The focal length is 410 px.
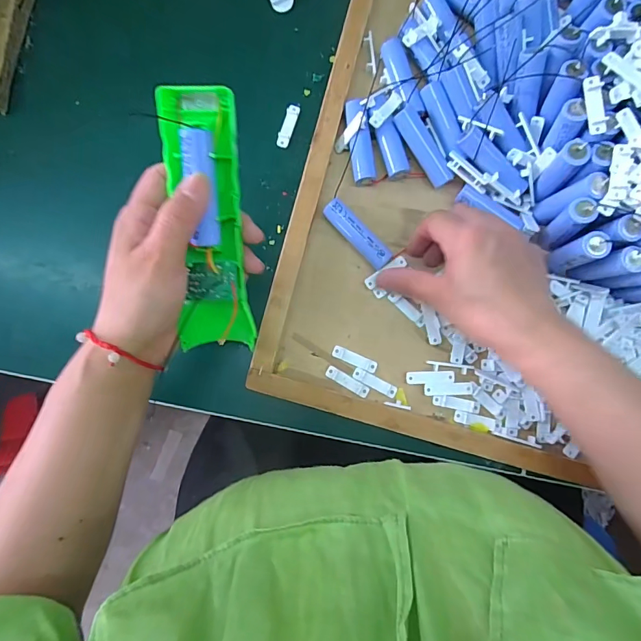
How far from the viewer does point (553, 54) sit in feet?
0.990

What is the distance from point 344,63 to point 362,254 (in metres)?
0.160

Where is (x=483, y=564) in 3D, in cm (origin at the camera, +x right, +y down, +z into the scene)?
(7.8, 11.7, 20.0)

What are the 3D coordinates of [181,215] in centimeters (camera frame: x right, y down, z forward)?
(-7.8, -5.9, 23.3)

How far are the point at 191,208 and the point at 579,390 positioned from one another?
24.9 cm

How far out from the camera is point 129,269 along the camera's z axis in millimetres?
236

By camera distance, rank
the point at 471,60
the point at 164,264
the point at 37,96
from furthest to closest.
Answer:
the point at 37,96
the point at 471,60
the point at 164,264

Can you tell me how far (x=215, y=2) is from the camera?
1.245 ft

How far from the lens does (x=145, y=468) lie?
106.1 centimetres

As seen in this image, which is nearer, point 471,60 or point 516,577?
point 516,577

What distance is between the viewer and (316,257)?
0.342 m

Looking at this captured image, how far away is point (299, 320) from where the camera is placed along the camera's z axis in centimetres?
34.2

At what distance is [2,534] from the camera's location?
246mm

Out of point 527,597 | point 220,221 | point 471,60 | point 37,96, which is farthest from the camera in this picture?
point 37,96

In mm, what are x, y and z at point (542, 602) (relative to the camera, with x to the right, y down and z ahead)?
(93, 119, 175)

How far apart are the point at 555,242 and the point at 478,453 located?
174 mm

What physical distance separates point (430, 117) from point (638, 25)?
14.3 cm

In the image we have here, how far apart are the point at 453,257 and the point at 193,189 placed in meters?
0.169

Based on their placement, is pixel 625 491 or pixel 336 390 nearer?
pixel 625 491

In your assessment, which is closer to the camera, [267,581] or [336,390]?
[267,581]

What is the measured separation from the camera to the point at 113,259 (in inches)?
9.57

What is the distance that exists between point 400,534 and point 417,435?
0.121 m

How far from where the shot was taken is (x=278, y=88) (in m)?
0.366
